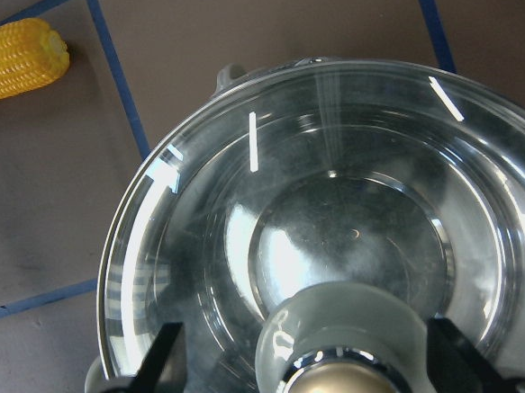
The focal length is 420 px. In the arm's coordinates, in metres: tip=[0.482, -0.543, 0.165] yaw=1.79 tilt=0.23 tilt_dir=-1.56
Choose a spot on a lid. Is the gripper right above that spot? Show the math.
Lid: at (391, 176)
Where the gripper would land: (303, 330)
Gap right in the image ≈ 0.038 m
Gap up in the image ≈ 0.053 m
Image right, in the arm's axes = (cos(yaw), sin(yaw)) = (cos(1.79), sin(1.79)) = (-0.217, 0.976)
Image up, in the arm's axes = (-sin(yaw), cos(yaw)) = (-0.976, -0.217)
Move = gap right × image right + gap up × image up = 0.038 × (-0.217, 0.976) + 0.053 × (-0.976, -0.217) = (-0.060, 0.026) m
Goal = tip + move = (0.482, -0.543) + (-0.060, 0.026) = (0.422, -0.517) m
Distance to move = √((-0.060)² + 0.026²) = 0.065 m
Lined up (within 0.02 m)? 0.065 ≥ 0.02, so no
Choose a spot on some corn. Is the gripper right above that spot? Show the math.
Corn: at (24, 55)
Where the gripper would land: (303, 330)
Gap right in the image ≈ -0.226 m
Gap up in the image ≈ 0.148 m
Image right, in the arm's axes = (cos(yaw), sin(yaw)) = (cos(1.79), sin(1.79)) = (-0.217, 0.976)
Image up, in the arm's axes = (-sin(yaw), cos(yaw)) = (-0.976, -0.217)
Move = gap right × image right + gap up × image up = -0.226 × (-0.217, 0.976) + 0.148 × (-0.976, -0.217) = (-0.095, -0.253) m
Goal = tip + move = (0.482, -0.543) + (-0.095, -0.253) = (0.387, -0.796) m
Distance to move = √((-0.095)² + (-0.253)²) = 0.270 m
Lined up (within 0.02 m)? 0.270 ≥ 0.02, so no
